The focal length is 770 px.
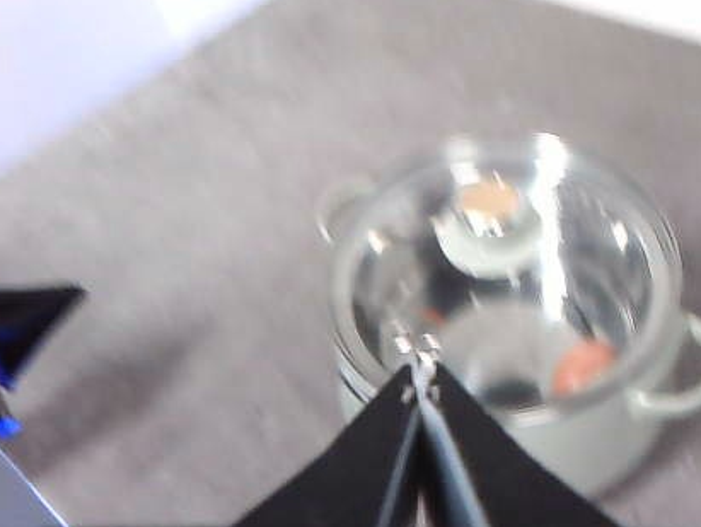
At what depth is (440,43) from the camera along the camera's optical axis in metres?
0.93

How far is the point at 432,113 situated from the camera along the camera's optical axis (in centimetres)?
84.4

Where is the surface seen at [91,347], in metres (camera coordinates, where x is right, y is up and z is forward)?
(-0.230, -0.074, 0.718)

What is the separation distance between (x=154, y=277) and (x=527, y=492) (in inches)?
27.79

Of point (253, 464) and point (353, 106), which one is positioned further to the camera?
point (353, 106)

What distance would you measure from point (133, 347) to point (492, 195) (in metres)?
0.38

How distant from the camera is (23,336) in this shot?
574mm

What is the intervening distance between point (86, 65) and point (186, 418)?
3.808 feet

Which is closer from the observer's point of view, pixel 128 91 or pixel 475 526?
pixel 475 526

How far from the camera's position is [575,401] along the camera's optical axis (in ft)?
1.43

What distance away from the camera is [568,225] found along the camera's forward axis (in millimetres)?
564

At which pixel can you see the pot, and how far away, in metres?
(601,466), 0.483 metres

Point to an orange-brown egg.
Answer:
[587, 367]

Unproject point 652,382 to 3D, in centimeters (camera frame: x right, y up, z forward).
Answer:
(18.1, -7.2, 45.2)

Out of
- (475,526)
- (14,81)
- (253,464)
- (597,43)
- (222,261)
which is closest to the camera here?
(475,526)

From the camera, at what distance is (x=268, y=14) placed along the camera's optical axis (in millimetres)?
1044

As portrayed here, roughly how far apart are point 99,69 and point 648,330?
1.41 meters

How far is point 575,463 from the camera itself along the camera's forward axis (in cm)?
46.9

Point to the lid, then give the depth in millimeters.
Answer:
(512, 306), 612 millimeters

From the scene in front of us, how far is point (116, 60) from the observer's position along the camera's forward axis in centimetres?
160.6
